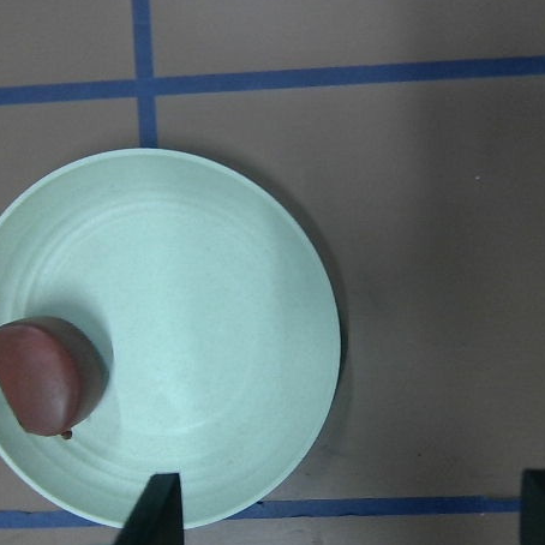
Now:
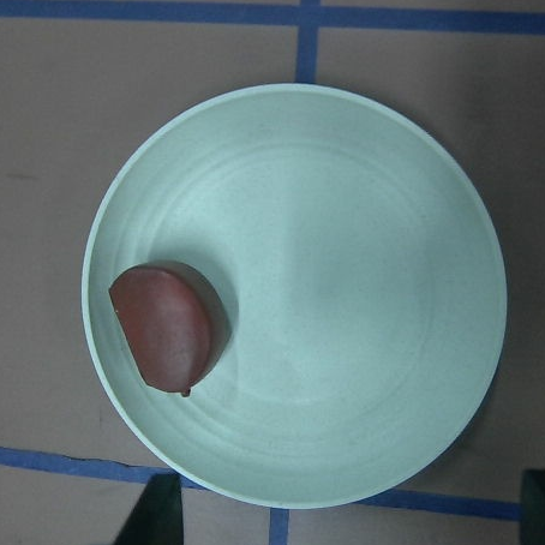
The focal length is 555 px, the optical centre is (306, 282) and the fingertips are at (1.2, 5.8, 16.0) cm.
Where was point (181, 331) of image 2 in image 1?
[51, 378]
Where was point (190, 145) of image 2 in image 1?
[48, 211]
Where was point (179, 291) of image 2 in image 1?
[45, 341]
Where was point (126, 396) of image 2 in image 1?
[13, 446]
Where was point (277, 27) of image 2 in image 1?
[118, 99]
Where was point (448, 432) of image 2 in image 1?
[306, 440]
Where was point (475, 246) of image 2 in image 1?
[310, 272]
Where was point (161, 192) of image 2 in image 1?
[29, 255]
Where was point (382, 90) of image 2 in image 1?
[217, 145]
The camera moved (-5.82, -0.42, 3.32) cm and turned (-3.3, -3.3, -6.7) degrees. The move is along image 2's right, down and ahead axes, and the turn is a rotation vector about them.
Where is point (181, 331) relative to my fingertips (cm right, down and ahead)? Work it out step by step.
In image 1: (51, 378)
Lens distortion: small
With the camera's turn undone = (51, 378) rotated by (3.3, 3.3, 6.7) degrees = (83, 316)
Parallax in x = 83 - 181 = -98 px
Pixels from centre = 83 - 306 = -223 px
Depth = (focal length × move right - pixels from centre × move ahead) / parallax = (555 × (-5.82) - (-223) × 3.32) / (-98) = (-3230.1 - (-740.36)) / (-98) = -2489.74 / (-98) = 25.4 cm
Right of the camera = (x - centre x) × depth / focal length = (181 - 306) × 25.4 / 555 = -5.7 cm
Down from the camera = (y - centre y) × depth / focal length = (331 - 282) × 25.4 / 555 = 2.2 cm
From the fingertips = (right, down, depth) - fingertips = (-5.7, 2.2, 25.4) - (1.2, 5.8, 16.0) = (-6.9, -3.6, 9.4) cm
Is that point where the fingertips would close? no
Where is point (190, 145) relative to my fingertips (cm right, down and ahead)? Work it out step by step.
In image 1: (48, 211)
Lens distortion: small
With the camera's turn undone = (48, 211) rotated by (3.3, 3.3, 6.7) degrees = (95, 153)
Parallax in x = 95 - 190 = -95 px
Pixels from centre = 95 - 306 = -211 px
Depth = (focal length × move right - pixels from centre × move ahead) / parallax = (555 × (-5.82) - (-211) × 3.32) / (-95) = (-3230.1 - (-700.52)) / (-95) = -2529.58 / (-95) = 26.6 cm
Right of the camera = (x - centre x) × depth / focal length = (190 - 306) × 26.6 / 555 = -5.6 cm
Down from the camera = (y - centre y) × depth / focal length = (145 - 282) × 26.6 / 555 = -6.6 cm
From the fingertips = (right, down, depth) - fingertips = (-5.6, -6.6, 26.6) - (1.2, 5.8, 16.0) = (-6.8, -12.4, 10.6) cm
Is that point where the fingertips would close? no
